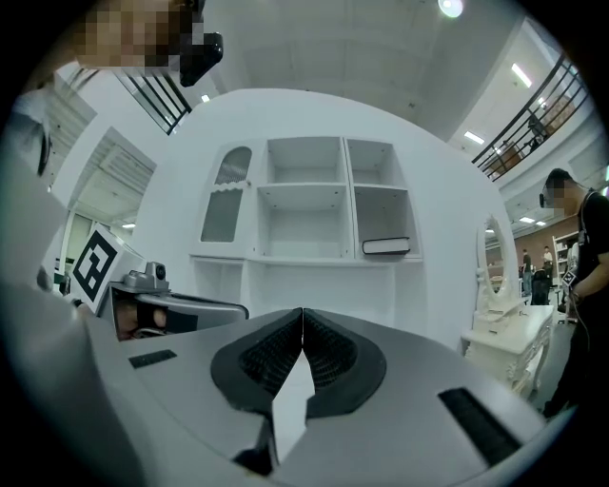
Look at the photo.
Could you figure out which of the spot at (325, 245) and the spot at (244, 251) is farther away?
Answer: spot at (325, 245)
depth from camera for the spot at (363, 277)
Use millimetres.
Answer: 706
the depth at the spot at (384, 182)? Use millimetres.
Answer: 747
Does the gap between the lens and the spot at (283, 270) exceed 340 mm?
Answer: Yes
